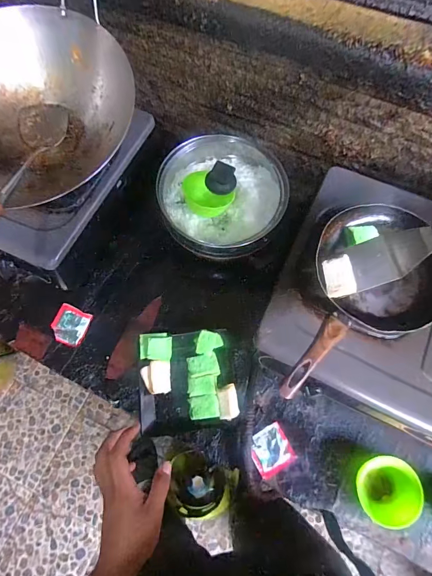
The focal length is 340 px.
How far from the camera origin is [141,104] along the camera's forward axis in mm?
875

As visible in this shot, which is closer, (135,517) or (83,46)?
(135,517)

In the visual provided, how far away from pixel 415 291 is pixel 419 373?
135 millimetres

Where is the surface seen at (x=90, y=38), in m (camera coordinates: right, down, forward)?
(-0.233, -0.463, 0.635)

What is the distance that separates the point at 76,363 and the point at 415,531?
2.416 feet

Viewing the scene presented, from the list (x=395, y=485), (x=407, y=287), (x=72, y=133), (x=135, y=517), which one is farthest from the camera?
(x=72, y=133)

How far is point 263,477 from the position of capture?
0.653m

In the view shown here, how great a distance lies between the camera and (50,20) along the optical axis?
0.642 meters

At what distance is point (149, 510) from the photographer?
44.4cm

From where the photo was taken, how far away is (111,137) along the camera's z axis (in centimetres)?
64.9

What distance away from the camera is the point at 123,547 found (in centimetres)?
41.3

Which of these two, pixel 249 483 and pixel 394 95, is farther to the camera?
pixel 249 483

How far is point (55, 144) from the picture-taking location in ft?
2.205

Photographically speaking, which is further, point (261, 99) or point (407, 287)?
point (261, 99)

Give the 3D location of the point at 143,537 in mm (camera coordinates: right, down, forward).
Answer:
(-90, 312, 427)

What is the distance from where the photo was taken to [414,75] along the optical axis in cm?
55.3

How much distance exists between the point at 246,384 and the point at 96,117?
618 mm

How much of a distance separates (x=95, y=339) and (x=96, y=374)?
2.97 inches

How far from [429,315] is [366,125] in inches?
15.00

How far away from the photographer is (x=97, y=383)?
2.399 ft

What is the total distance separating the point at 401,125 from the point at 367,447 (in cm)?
61.8

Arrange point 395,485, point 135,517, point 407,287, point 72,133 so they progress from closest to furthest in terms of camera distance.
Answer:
point 135,517 → point 407,287 → point 395,485 → point 72,133

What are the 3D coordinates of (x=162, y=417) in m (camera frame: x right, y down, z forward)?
(-0.109, 0.262, 0.693)
